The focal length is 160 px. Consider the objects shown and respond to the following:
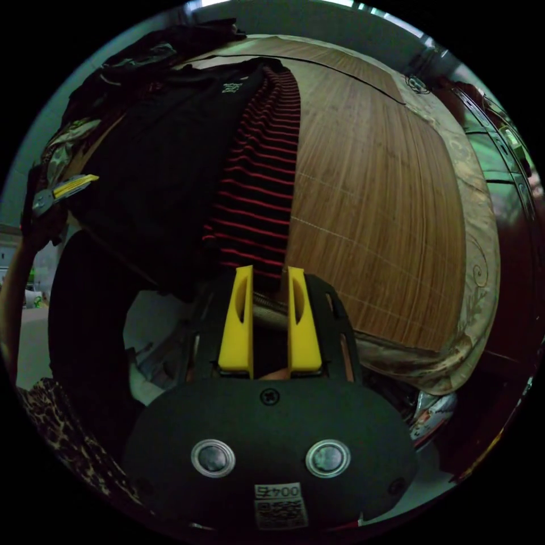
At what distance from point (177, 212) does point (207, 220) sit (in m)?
0.052

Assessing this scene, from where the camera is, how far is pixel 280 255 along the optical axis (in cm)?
20.6

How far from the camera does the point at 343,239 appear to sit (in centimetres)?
21.3

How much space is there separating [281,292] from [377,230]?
0.183m

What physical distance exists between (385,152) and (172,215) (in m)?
0.432

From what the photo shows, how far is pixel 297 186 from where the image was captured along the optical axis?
0.700 ft

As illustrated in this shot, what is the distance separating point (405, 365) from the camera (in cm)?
28.2

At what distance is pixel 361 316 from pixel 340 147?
0.298 m

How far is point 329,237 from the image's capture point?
0.694 feet

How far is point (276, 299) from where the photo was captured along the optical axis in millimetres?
207

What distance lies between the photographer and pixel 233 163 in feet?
0.678

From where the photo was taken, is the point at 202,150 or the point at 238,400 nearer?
the point at 238,400

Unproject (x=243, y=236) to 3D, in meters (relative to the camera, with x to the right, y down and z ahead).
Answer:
(-0.041, -0.053, 0.205)

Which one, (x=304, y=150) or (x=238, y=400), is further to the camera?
(x=304, y=150)

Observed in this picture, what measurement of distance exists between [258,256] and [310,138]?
0.796 ft

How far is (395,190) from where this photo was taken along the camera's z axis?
22.3 centimetres

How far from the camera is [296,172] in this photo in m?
0.215

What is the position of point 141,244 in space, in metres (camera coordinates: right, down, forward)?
(-0.213, -0.051, 0.197)

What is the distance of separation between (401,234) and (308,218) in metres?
0.176

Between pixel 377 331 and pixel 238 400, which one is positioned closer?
pixel 238 400

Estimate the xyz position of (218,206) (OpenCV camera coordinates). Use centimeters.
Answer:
(-8.0, -9.9, 20.4)
